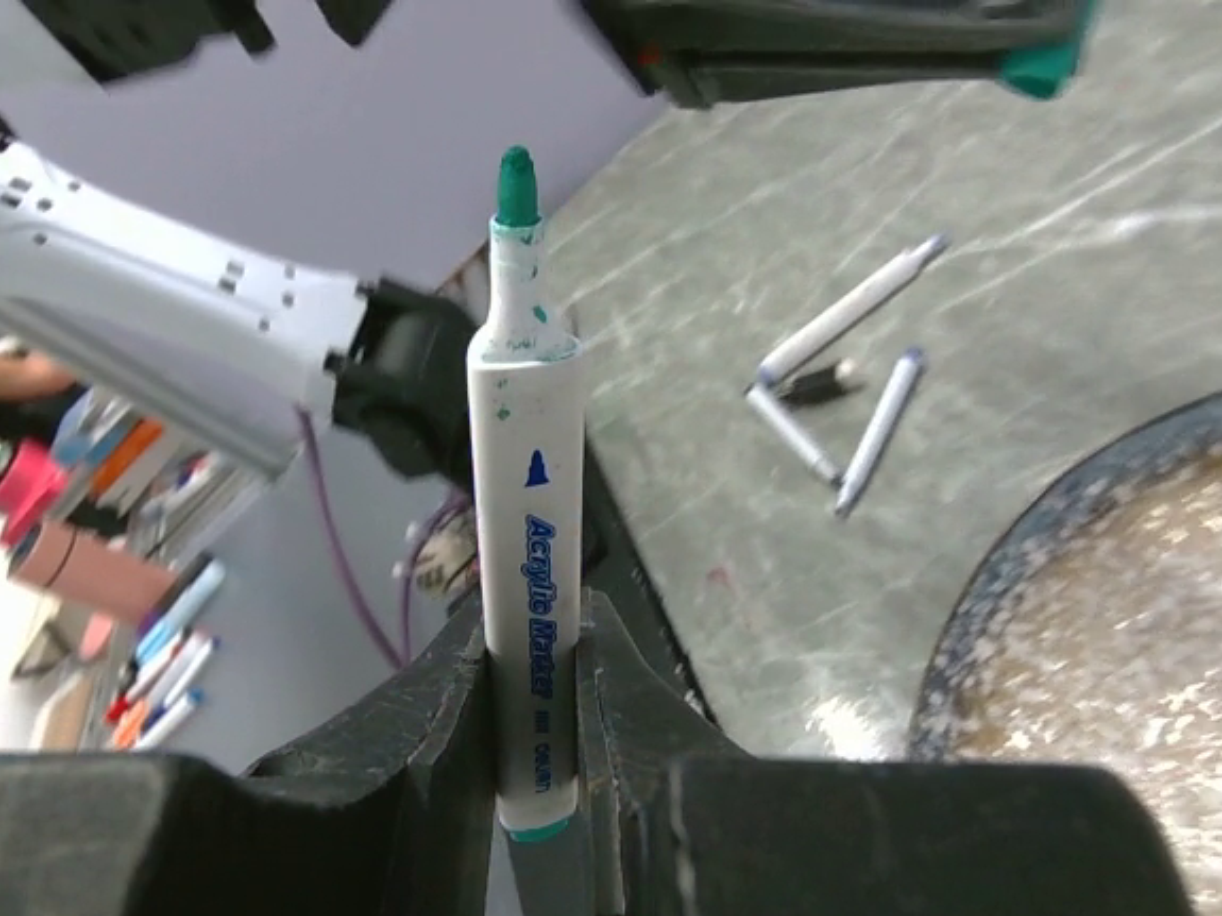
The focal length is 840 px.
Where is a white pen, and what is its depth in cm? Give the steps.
Pixel: (904, 266)
Endpoints: (759, 380), (946, 236)
Span in pixels = √((946 − 759)² + (380 − 236)²) = 236 px
Physical span ≈ 11.4 cm
Distance = focal length × physical span ÷ span in pixels = 840 × 11.4 ÷ 236 = 40.6 cm
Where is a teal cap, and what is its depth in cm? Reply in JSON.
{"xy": [1042, 73], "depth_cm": 15.7}
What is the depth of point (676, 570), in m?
0.425
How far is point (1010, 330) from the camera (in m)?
0.366
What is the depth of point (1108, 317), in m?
0.339
